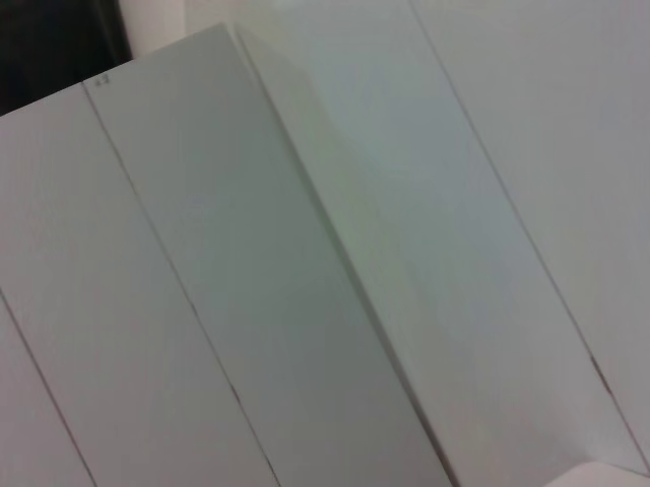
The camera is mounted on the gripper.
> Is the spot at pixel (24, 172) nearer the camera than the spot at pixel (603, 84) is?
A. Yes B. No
B. No
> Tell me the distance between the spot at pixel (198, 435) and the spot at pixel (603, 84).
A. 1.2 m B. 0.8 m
A. 1.2 m
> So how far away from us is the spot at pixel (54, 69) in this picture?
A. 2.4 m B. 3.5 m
B. 3.5 m
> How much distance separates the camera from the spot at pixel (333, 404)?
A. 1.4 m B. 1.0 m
A. 1.4 m
